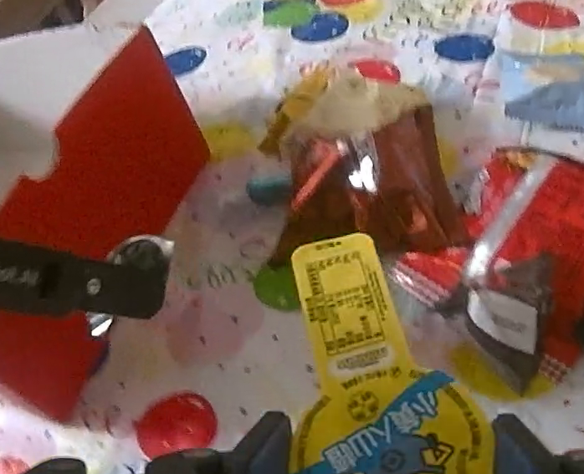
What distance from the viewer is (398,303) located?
0.978 ft

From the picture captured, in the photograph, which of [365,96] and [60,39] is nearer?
[365,96]

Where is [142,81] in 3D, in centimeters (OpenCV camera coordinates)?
(-8.8, -9.0, 34.7)

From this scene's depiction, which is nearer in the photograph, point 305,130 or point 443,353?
point 443,353

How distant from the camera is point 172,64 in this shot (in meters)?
0.516

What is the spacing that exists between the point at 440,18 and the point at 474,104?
4.45 inches

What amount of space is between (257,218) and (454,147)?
0.123 metres

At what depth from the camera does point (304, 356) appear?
0.968 ft

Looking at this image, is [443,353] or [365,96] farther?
[365,96]

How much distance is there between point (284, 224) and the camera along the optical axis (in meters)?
0.355

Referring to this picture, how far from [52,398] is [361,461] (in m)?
0.225

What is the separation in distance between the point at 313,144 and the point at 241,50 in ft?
0.650

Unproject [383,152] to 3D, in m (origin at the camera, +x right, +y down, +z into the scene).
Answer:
(0.043, -0.040, 0.292)

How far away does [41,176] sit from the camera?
29.2cm

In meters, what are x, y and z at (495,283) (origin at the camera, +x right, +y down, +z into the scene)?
(0.083, 0.019, 0.246)

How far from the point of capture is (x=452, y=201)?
0.291 metres

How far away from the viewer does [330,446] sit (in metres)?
0.140

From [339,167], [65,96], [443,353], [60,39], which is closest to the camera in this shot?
[443,353]

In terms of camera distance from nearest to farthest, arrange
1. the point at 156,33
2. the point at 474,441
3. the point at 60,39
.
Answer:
1. the point at 474,441
2. the point at 60,39
3. the point at 156,33

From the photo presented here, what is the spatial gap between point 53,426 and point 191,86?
0.282m

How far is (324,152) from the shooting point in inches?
12.29

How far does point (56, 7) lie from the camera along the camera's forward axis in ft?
2.829

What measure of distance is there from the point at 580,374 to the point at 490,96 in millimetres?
198
